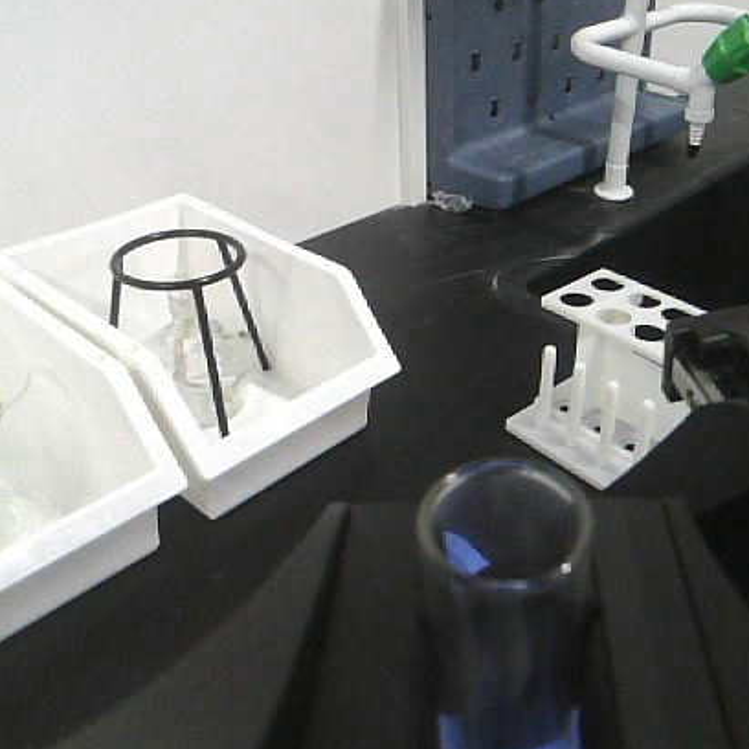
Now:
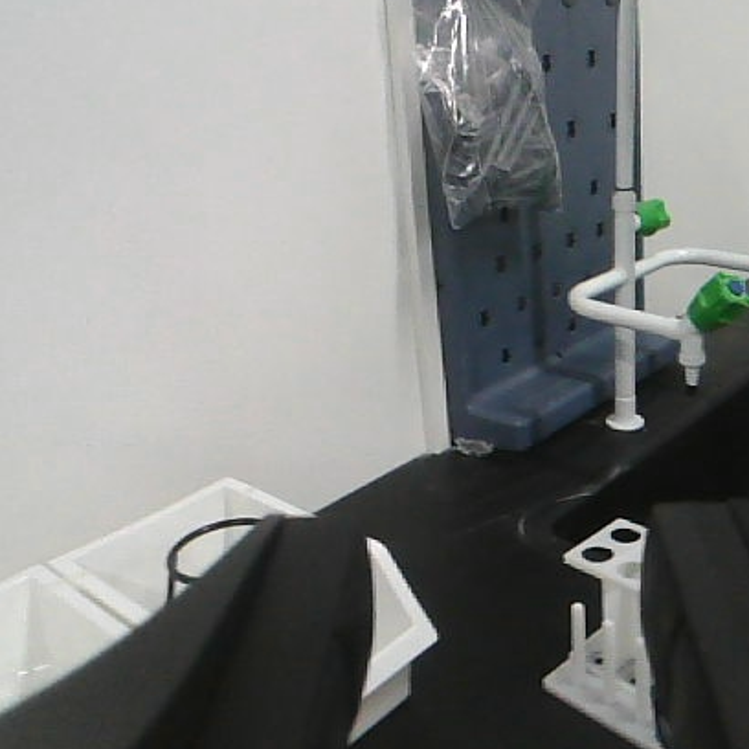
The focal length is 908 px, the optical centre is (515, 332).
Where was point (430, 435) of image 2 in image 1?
[406, 187]
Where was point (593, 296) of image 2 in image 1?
[599, 41]
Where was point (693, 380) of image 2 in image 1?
[695, 139]
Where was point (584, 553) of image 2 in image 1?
[563, 298]
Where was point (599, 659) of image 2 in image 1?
[565, 407]
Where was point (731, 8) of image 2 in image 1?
out of view
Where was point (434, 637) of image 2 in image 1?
[396, 369]
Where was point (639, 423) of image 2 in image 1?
[628, 193]
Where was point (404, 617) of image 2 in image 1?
[367, 345]
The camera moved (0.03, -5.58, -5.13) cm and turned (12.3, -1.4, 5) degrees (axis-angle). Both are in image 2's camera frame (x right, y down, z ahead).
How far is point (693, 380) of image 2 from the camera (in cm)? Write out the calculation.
Match in image 1: (695, 139)
Lens distortion: small
With the camera's turn undone = (695, 139) rotated by (-12.3, 1.4, -5) degrees = (705, 321)
Disparity in y = 321 - 380 = -59 px
Pixels from centre = 321 - 332 = -11 px
Depth = (focal length × move down - pixels from centre × move ahead) / disparity = (908 × (-5.58) - (-11) × (-5.13)) / (-59) = (-5066.64 - 56.43) / (-59) = -5123.07 / (-59) = 86.8 cm
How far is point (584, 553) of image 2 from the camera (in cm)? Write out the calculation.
Match in image 1: (563, 298)
Lens distortion: small
With the camera's turn undone = (563, 298) rotated by (-12.3, 1.4, -5) degrees = (592, 489)
Disparity in y = 489 - 553 = -64 px
Pixels from centre = 489 - 332 = 157 px
Depth = (focal length × move down - pixels from centre × move ahead) / disparity = (908 × (-5.58) - 157 × (-5.13)) / (-64) = (-5066.64 - (-805.41)) / (-64) = -4261.23 / (-64) = 66.6 cm
